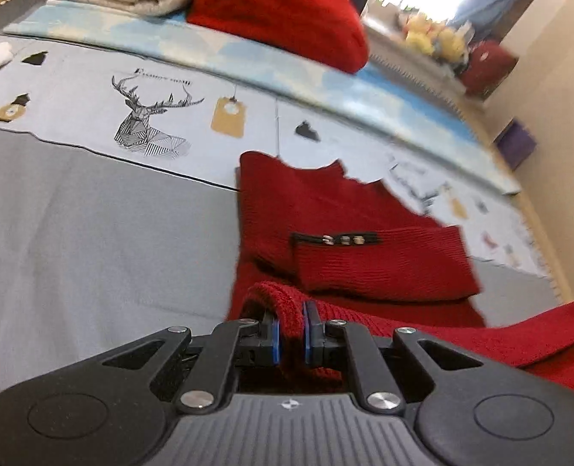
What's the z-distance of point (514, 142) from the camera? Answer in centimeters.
Looks like 137.9 cm.
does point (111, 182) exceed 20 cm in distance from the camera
Yes.
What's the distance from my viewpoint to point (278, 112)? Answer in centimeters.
I'd estimate 65.3 cm.
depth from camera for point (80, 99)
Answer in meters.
Maybe 0.434 m.
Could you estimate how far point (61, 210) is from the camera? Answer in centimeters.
It's 31.9 cm away.
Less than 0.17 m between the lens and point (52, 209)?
No.
